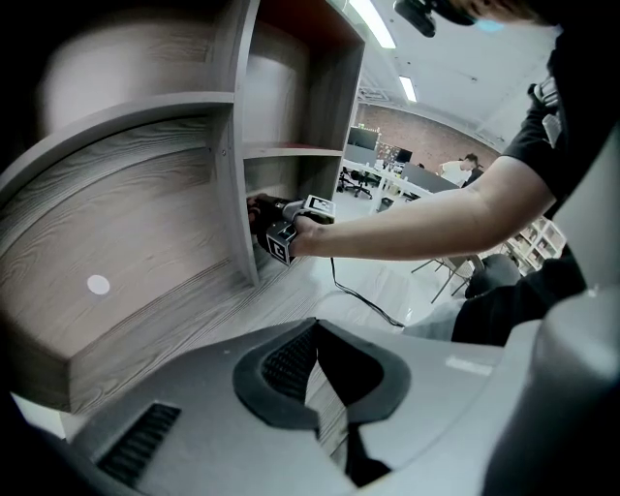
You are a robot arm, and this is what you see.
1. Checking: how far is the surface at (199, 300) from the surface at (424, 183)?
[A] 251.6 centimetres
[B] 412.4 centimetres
[A]
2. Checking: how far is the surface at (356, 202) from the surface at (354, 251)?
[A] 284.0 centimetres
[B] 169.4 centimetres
[A]
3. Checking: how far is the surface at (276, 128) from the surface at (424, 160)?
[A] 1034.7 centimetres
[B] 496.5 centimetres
[B]
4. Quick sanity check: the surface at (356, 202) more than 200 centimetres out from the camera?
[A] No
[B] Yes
[B]
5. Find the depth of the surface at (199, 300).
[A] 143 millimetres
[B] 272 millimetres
[B]
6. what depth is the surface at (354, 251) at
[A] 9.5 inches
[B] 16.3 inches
[A]
